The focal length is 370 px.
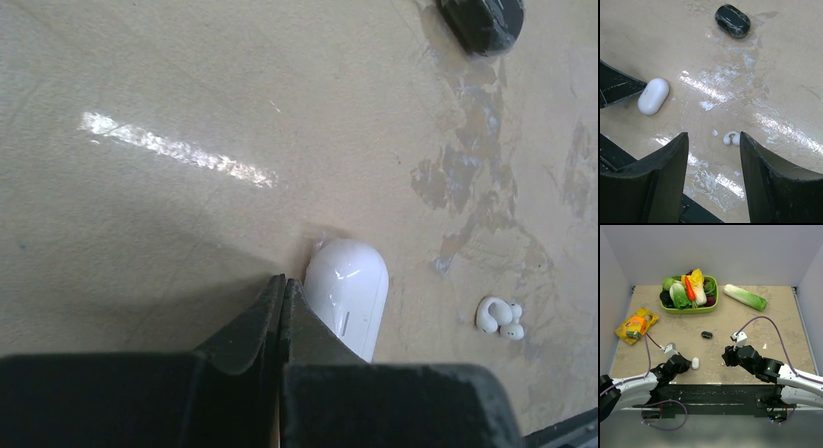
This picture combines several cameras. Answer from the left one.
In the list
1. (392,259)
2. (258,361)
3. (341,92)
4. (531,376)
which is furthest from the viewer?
(531,376)

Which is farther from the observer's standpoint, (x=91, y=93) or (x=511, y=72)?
(x=511, y=72)

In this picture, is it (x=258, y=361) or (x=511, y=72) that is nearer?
(x=258, y=361)

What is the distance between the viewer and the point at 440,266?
0.221 meters

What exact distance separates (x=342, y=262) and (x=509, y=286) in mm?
200

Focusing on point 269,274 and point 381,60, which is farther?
point 381,60

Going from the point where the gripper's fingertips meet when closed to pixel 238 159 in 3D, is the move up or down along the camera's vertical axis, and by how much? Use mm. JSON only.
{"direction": "up", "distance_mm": 50}

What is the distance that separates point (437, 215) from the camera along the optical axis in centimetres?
21.4

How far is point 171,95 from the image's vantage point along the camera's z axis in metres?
0.119

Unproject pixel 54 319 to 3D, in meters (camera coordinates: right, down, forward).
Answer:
(-0.074, 0.027, 0.106)

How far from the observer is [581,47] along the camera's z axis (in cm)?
31.5

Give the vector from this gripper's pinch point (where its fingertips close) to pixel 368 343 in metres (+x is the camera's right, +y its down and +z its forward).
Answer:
(0.034, 0.024, 0.003)

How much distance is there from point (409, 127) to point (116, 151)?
0.141 metres

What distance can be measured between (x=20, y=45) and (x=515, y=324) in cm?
31.6

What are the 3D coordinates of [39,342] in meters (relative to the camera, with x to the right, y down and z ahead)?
(-0.077, 0.033, 0.104)

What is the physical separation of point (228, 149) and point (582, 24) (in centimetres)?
35.3

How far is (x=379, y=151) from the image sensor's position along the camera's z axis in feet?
0.590

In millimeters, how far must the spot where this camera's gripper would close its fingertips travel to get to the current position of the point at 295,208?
33

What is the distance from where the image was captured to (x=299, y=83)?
5.83 inches

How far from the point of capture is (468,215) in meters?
0.234

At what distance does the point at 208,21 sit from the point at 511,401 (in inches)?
13.90

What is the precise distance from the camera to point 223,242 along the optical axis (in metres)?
0.136

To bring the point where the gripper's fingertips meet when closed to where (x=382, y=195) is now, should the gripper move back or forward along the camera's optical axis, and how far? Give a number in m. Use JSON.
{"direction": "forward", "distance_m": 0.036}

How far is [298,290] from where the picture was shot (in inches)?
4.98

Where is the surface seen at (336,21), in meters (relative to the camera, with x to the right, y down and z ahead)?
(0.014, -0.089, 0.156)

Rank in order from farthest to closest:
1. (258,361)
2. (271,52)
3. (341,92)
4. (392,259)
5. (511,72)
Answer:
(511,72), (392,259), (341,92), (271,52), (258,361)
